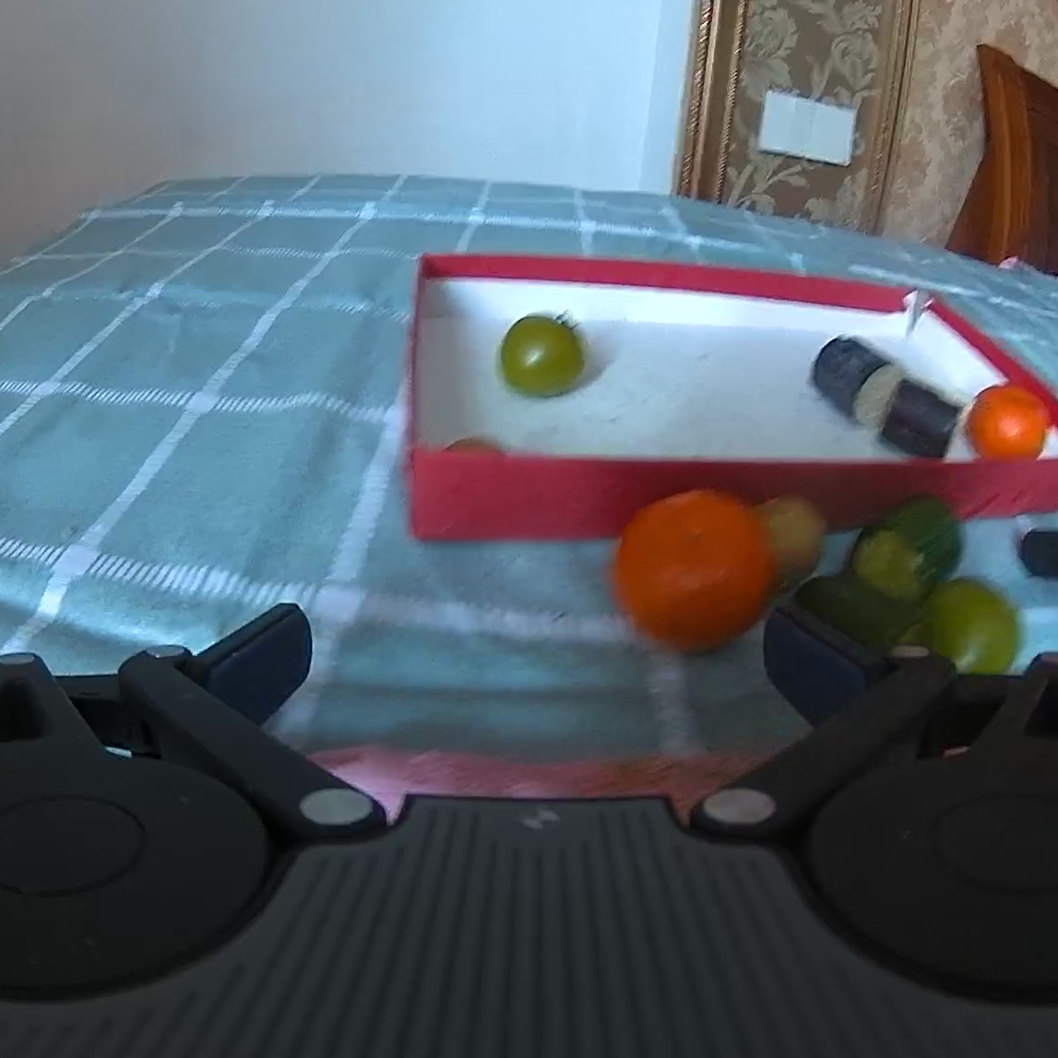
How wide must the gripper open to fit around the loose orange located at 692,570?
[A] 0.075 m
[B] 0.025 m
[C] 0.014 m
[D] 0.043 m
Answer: D
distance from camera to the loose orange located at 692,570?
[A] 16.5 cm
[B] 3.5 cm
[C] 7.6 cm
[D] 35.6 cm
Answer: A
